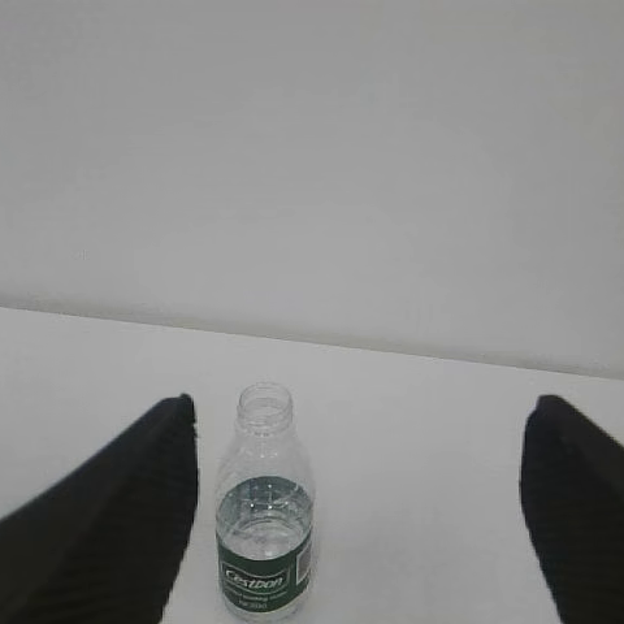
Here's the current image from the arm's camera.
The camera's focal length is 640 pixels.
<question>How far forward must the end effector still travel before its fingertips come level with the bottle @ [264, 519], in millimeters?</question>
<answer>Approximately 173 mm.</answer>
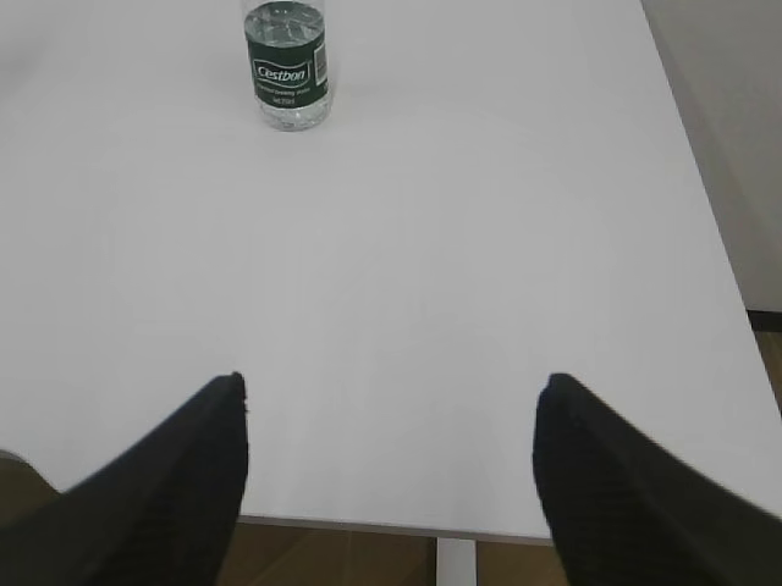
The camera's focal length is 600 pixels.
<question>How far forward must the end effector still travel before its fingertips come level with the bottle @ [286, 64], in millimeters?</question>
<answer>Approximately 350 mm.</answer>
